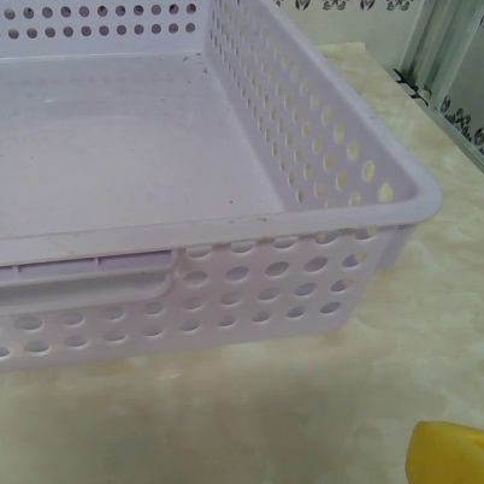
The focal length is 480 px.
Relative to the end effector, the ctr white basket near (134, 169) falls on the left.
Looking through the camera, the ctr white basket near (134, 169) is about 30 centimetres away.
